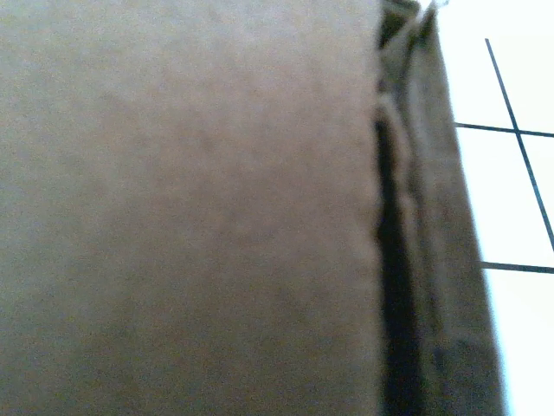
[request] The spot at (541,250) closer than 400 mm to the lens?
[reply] Yes
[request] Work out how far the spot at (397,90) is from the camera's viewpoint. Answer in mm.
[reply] 248 mm.
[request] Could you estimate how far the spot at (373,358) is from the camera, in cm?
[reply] Close to 7.2 cm.
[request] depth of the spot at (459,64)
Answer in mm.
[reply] Roughly 261 mm.
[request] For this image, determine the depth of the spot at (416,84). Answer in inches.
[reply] About 9.9 in.
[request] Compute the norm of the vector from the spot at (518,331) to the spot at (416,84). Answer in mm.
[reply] Somewhere around 175 mm.
